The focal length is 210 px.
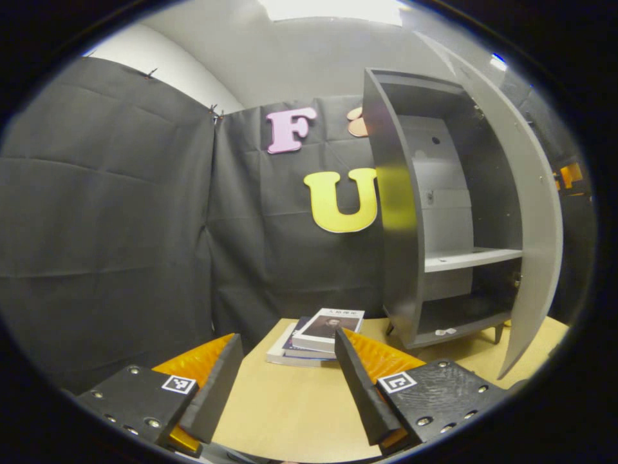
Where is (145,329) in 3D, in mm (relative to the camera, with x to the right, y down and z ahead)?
(-573, 402, 478)

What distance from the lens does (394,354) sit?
9.6cm

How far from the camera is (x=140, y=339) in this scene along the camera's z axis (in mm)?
441

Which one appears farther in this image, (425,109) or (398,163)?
(425,109)

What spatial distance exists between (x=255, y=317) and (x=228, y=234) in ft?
1.629

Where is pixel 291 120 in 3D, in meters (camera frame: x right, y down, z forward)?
(-0.082, -0.720, 1.006)

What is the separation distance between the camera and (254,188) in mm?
976

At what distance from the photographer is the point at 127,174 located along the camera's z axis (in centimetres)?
49.5

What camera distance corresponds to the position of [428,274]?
623 mm

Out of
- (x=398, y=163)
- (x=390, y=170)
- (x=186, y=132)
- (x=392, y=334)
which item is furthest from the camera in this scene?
(x=186, y=132)

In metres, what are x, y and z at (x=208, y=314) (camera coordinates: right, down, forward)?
(-0.463, 0.445, 0.817)

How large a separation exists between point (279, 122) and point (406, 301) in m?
1.136

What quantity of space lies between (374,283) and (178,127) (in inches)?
49.78

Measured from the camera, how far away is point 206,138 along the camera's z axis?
0.953m

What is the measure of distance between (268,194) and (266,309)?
0.646 metres

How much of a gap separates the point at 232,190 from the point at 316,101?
2.594ft

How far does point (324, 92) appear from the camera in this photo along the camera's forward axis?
2.099 metres

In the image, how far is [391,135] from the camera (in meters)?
0.447

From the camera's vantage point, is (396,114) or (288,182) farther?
(288,182)

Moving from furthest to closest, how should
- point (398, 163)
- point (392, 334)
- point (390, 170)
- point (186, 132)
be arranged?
point (186, 132) → point (392, 334) → point (390, 170) → point (398, 163)

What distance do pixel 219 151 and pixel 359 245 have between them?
926 millimetres

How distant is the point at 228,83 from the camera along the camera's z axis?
170.0 centimetres

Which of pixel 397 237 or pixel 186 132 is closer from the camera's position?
pixel 397 237
